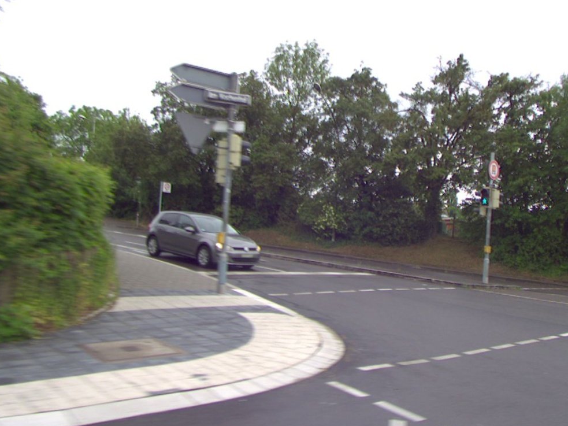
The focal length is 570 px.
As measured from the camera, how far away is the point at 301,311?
9981 mm

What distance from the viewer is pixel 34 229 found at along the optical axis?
7.45 m

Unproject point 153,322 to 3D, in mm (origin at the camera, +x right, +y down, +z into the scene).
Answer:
(-1824, 1487, 8044)

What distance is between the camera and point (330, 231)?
34200 millimetres

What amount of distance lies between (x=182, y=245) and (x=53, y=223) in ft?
29.0

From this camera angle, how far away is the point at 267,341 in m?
7.14

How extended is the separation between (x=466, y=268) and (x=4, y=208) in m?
24.2

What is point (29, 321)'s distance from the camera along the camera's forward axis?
710 cm

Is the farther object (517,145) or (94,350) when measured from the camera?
(517,145)

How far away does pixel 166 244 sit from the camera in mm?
17560

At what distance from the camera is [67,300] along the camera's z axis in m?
7.88

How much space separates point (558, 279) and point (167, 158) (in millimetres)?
24301

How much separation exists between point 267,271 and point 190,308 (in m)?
7.18

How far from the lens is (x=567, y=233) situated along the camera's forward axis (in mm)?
26950

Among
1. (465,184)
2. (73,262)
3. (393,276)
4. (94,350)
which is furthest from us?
(465,184)

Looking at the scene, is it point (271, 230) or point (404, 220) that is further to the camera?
point (271, 230)

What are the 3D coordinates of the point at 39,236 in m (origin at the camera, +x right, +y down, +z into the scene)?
(-3.11, 0.29, 7.47)

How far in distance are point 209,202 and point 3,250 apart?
1295 inches

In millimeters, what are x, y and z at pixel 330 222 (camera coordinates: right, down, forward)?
(2752, 527, 33107)

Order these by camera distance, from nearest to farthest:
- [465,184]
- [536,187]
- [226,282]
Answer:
[226,282], [536,187], [465,184]

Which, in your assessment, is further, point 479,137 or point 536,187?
point 479,137

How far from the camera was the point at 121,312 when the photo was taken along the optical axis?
859 centimetres

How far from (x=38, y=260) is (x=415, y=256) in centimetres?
2459
